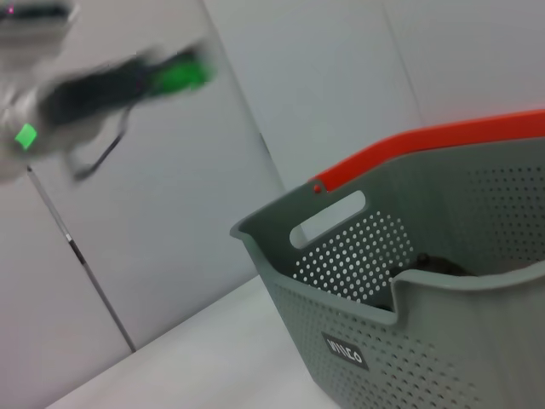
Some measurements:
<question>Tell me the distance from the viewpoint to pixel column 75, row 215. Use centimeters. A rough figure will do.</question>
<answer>84</answer>
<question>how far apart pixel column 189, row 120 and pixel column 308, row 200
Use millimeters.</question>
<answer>391</answer>
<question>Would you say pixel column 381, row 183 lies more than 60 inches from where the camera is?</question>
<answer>nope</answer>
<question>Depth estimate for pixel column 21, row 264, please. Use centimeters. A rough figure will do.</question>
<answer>82</answer>
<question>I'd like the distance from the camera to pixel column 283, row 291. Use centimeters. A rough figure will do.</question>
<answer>47</answer>
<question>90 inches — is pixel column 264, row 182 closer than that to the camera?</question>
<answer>yep</answer>
